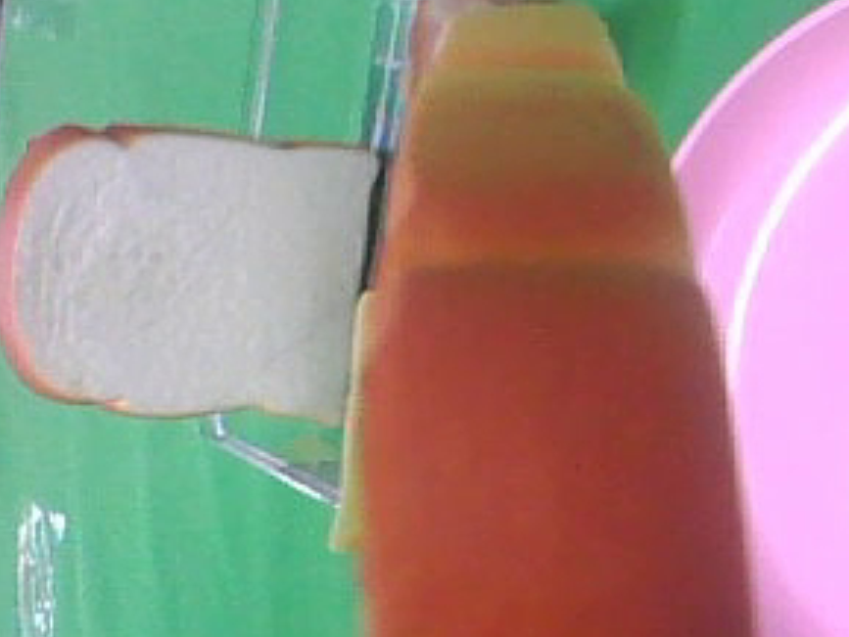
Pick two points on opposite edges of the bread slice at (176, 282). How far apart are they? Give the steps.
Physical span ~ 9.7 cm
Edges: (162, 416), (192, 133)
Span in the image = sqrt((192 - 162)**2 + (416 - 133)**2) = 285 px
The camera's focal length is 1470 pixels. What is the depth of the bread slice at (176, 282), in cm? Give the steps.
Distance from the camera = focal length * physical span / span in the image = 1470 * 9.7 / 285 = 50.0 cm
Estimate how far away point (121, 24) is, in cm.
69.2
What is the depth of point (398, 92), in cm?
54.3
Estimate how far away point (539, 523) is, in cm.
7.0
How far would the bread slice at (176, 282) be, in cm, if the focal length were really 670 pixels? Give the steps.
Distance from the camera = focal length * physical span / span in the image = 670 * 9.7 / 285 = 22.8 cm
